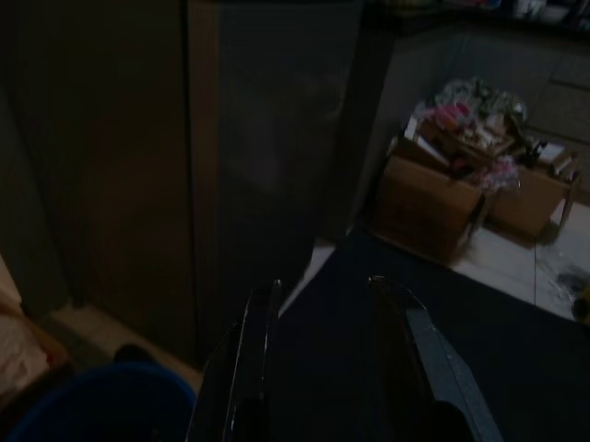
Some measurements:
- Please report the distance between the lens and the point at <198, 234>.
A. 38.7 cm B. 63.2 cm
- B. 63.2 cm
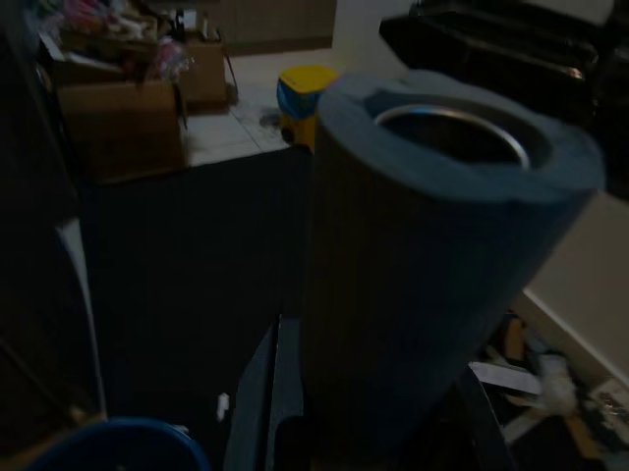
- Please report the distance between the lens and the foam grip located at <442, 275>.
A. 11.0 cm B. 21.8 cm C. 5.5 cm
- C. 5.5 cm
